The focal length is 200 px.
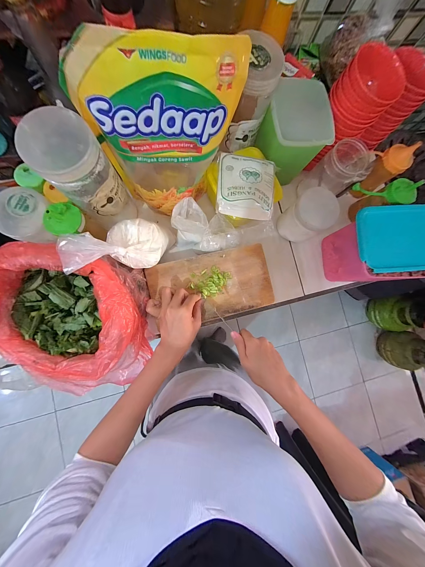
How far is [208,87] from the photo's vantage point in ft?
0.766

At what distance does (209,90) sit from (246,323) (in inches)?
52.00

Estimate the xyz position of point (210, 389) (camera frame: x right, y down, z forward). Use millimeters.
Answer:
(-3, 217, 406)

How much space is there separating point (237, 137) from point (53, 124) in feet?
0.982

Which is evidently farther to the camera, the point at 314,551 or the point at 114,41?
the point at 114,41

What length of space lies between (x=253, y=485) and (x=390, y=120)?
2.221ft

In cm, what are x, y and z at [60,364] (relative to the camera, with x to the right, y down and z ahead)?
(-26.3, 13.9, 34.2)

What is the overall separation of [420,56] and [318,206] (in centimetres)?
30.7

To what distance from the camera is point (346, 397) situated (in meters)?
1.398

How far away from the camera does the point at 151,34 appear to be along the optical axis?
0.191 meters

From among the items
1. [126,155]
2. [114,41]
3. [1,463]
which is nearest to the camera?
[114,41]

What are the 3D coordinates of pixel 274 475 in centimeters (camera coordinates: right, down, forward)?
(6.7, 20.7, 21.4)

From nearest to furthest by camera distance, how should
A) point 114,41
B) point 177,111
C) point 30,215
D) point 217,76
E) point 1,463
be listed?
point 114,41, point 217,76, point 177,111, point 30,215, point 1,463

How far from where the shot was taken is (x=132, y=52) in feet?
0.655

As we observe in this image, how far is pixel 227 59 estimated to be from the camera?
0.217 metres

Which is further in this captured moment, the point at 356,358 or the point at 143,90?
the point at 356,358

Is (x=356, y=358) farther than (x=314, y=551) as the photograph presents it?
Yes

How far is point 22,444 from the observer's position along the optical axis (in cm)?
114.0

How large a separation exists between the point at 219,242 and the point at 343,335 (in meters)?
1.460

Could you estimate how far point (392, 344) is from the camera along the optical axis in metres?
1.300

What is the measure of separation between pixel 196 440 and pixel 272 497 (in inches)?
3.85

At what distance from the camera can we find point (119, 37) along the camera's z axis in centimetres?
18.8

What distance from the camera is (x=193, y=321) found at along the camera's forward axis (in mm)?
354
